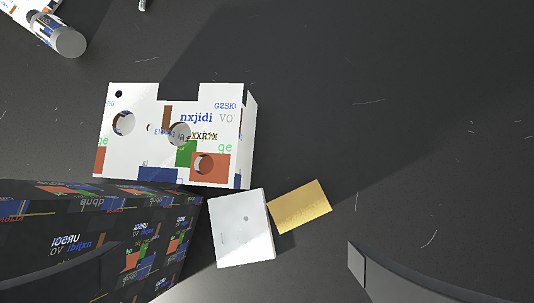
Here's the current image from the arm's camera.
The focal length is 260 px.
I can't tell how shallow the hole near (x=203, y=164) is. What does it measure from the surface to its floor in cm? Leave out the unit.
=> 1.3
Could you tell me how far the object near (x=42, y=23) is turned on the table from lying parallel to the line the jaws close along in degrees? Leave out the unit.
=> 36
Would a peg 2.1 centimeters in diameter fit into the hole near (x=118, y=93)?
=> no
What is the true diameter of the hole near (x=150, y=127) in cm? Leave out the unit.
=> 1.1
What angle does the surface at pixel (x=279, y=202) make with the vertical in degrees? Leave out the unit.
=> 90
